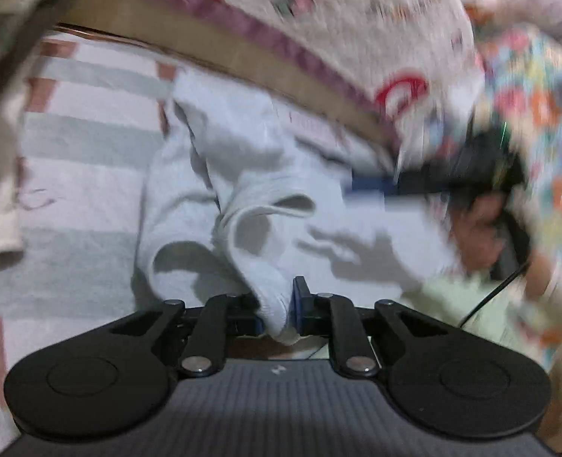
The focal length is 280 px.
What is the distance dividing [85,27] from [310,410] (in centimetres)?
54.5

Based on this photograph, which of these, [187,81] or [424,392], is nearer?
[424,392]

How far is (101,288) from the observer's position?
142 mm

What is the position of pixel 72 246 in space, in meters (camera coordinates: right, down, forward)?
(-0.133, 0.013, 0.142)

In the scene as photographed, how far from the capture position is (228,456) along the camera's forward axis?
1.45 inches

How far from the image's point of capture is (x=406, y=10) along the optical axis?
1.452 feet

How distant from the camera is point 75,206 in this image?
15.7cm

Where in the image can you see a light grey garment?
(236, 181)

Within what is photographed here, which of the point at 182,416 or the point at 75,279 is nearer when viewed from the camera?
the point at 182,416

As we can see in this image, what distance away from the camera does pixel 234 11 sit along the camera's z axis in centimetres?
37.7

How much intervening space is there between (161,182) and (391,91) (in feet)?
2.23

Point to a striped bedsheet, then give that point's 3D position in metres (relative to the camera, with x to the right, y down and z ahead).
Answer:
(83, 143), at (-0.168, -0.070, 0.186)

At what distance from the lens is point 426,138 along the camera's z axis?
811 millimetres

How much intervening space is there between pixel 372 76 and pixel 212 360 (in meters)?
0.71

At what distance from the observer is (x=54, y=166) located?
6.23 inches

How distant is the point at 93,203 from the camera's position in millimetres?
167

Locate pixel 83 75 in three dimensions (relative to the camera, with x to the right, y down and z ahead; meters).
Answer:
(-0.228, -0.174, 0.226)

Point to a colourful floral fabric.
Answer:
(529, 98)

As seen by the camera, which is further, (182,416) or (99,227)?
(99,227)

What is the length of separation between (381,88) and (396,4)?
0.24m
